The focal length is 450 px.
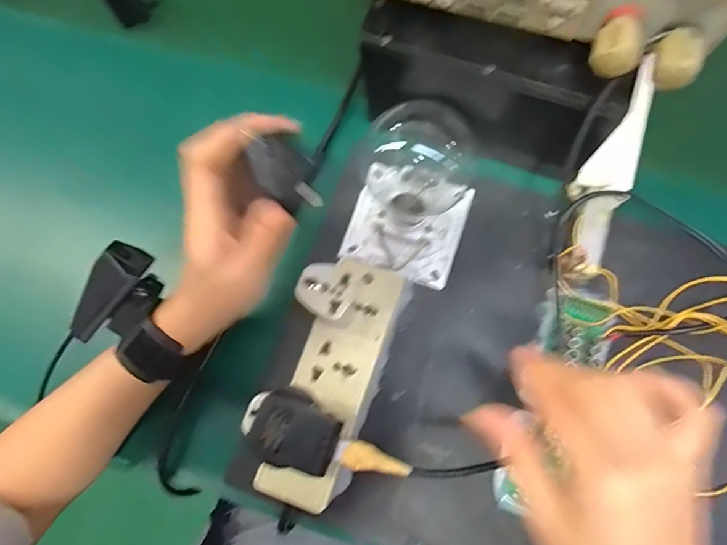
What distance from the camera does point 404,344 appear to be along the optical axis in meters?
0.346

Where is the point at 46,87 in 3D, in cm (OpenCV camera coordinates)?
(-51.8, -30.3, 74.5)

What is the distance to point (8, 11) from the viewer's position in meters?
0.598

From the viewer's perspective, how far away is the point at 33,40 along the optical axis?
25.72 inches

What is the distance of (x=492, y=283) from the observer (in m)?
0.351

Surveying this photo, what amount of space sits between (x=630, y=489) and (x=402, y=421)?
7.23 inches

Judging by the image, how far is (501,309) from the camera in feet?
1.128

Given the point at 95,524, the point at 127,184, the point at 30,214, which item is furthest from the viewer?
the point at 30,214

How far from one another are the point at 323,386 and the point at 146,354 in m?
0.116

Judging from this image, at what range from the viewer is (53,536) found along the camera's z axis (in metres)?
0.515

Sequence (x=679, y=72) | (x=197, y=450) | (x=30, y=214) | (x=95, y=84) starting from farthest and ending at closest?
(x=30, y=214) > (x=95, y=84) > (x=197, y=450) > (x=679, y=72)

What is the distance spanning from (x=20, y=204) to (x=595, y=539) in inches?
49.89

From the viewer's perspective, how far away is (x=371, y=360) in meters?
0.317

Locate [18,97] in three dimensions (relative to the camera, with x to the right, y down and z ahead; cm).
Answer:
(-58.5, -29.7, 77.6)

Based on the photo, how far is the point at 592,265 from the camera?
1.065 feet

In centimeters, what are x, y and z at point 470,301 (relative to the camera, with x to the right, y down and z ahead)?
(8.5, 2.3, 34.9)

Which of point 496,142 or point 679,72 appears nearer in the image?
point 679,72

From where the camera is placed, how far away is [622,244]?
1.154 feet

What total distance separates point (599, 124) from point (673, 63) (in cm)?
8.2

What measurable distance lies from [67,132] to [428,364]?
0.857m

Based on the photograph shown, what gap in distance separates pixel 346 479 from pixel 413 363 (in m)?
0.097

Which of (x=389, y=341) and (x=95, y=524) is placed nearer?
(x=389, y=341)

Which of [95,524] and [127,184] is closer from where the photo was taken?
[95,524]
